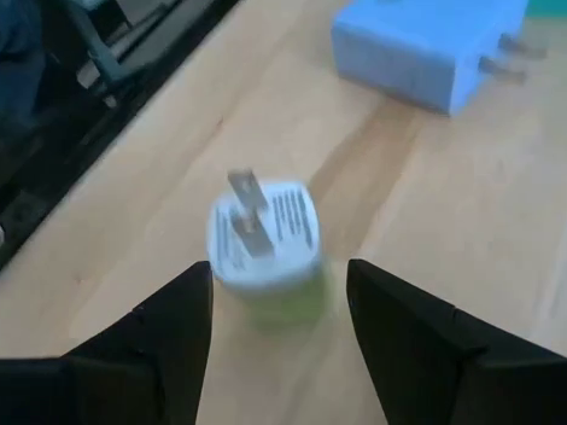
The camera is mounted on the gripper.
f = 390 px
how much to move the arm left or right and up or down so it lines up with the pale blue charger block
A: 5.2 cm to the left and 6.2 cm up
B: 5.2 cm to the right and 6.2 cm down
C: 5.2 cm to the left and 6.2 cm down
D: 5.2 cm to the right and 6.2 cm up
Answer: D
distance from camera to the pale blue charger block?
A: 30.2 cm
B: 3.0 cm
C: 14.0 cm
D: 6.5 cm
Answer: C
